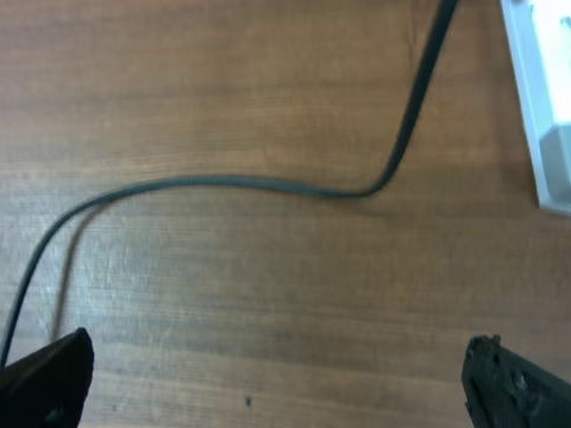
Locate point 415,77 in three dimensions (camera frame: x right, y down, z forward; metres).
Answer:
(0.067, -0.070, 0.197)

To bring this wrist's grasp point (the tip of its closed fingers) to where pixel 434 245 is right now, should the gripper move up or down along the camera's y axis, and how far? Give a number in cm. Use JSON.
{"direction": "up", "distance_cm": 2.0}

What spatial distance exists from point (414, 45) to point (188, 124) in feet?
0.425

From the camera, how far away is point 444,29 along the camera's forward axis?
0.204m

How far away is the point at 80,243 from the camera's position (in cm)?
19.7

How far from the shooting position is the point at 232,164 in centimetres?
19.9

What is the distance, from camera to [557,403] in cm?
6.5

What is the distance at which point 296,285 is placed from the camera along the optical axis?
17.5 cm

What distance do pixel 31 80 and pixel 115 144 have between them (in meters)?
0.083

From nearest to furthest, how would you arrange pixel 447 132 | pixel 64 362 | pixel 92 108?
pixel 64 362
pixel 447 132
pixel 92 108

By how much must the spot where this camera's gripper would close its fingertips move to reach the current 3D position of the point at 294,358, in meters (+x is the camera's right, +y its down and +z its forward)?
(0.005, 0.027, 0.071)

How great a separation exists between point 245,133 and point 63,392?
14.9 centimetres

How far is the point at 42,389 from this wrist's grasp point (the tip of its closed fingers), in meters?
0.050

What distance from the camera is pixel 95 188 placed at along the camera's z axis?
0.675 feet

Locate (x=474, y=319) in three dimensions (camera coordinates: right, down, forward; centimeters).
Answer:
(7.9, 4.4, 16.1)

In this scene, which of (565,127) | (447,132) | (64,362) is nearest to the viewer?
(64,362)

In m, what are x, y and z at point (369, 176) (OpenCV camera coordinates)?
(0.040, -0.018, 0.187)

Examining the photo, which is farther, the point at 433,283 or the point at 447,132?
the point at 447,132

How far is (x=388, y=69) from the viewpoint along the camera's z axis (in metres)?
0.205

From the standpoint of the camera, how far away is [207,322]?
0.175m

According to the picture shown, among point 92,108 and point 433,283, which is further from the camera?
point 92,108

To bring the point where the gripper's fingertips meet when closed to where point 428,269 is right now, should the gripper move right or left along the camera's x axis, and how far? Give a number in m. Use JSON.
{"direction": "right", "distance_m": 0.064}

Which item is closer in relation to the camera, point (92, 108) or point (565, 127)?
point (565, 127)

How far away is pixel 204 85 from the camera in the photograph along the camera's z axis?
0.218m

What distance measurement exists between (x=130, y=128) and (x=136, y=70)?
0.132 ft

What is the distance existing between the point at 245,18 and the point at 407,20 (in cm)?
9.3

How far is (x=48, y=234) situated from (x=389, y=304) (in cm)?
17.6
